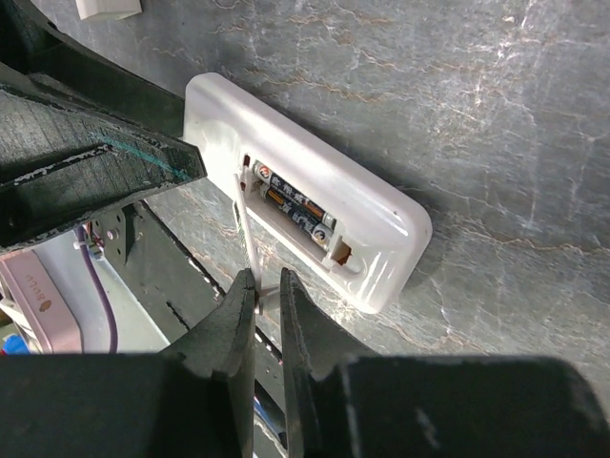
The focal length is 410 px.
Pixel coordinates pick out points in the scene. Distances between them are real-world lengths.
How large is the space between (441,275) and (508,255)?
0.03 meters

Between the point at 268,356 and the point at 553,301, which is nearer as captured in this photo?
the point at 268,356

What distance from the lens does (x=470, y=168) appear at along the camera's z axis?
0.13m

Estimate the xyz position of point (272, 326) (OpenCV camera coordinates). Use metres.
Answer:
(-0.008, 0.023, 0.097)

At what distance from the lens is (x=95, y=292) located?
0.48 metres

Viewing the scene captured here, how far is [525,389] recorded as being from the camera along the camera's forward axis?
0.03 metres

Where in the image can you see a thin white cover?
(248, 239)

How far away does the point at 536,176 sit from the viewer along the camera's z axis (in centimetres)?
12.1

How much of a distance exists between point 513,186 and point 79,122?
14.4 centimetres

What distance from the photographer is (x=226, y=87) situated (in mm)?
176

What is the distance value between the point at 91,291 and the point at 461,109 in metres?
0.48

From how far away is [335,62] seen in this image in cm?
15.1

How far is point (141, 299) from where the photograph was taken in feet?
1.19

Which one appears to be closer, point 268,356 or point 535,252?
point 268,356

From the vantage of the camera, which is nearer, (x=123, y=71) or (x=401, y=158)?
(x=401, y=158)

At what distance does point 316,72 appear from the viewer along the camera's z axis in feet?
0.52

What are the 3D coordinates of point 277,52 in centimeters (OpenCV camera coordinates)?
(-1.1, -7.1, 16.7)

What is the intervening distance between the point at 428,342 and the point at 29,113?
17.0 centimetres
